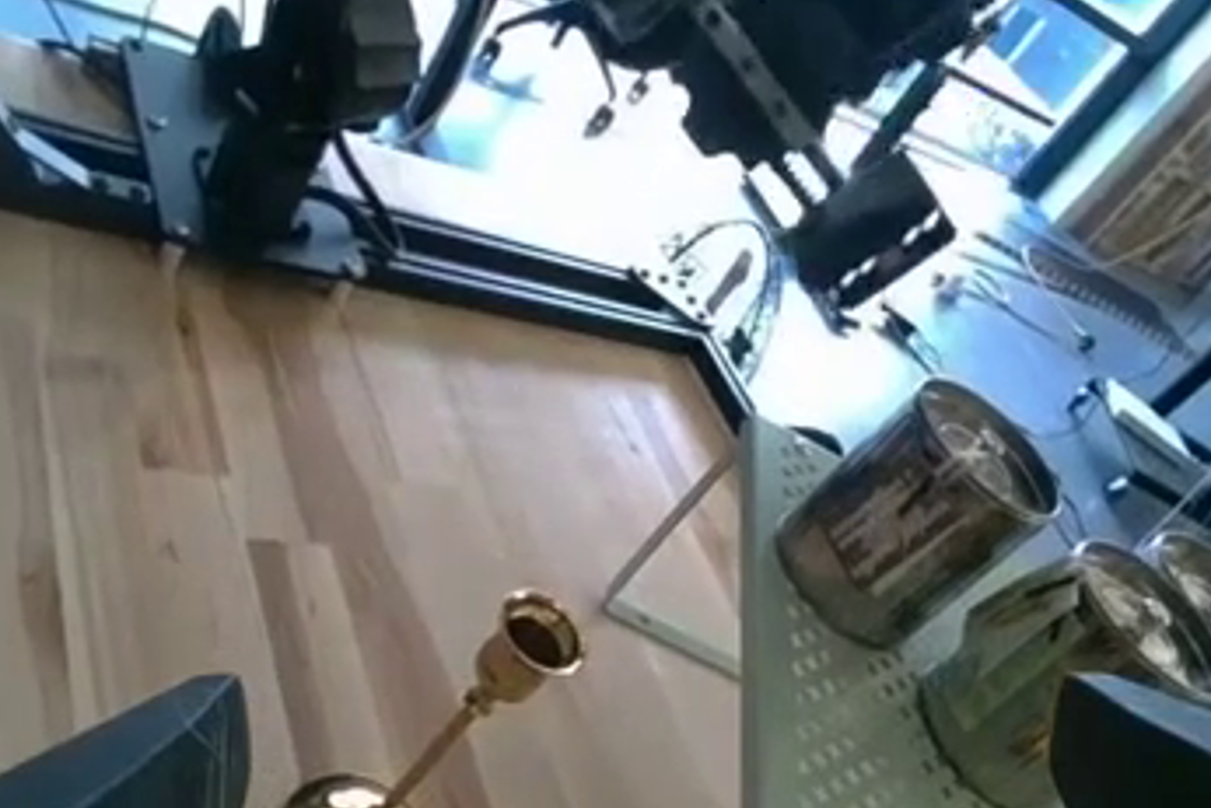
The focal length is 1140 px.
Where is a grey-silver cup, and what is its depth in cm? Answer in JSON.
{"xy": [939, 498], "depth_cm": 43.4}
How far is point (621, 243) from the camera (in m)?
0.956
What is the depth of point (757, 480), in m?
0.530
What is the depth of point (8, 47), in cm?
71.3
